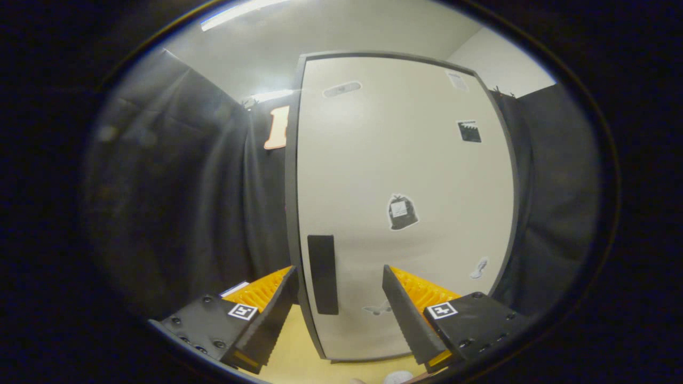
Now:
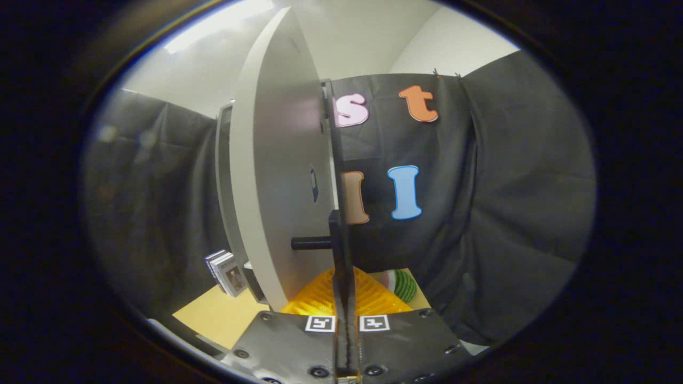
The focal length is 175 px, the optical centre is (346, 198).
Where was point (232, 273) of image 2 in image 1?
hidden
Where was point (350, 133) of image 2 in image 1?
hidden
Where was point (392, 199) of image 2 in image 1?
hidden
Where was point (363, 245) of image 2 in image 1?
hidden
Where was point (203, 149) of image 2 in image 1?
[222, 142]
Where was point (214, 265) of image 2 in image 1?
hidden
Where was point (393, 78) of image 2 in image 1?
hidden
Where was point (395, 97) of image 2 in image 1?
hidden
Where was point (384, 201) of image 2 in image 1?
hidden
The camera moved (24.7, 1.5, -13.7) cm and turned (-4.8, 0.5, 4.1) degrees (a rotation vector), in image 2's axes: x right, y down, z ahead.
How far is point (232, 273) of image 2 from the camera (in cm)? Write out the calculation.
Match in image 1: hidden, so can't triangulate
Depth: about 65.2 cm
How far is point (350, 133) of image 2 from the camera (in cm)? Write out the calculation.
Match in image 1: hidden, so can't triangulate
Depth: about 85.4 cm
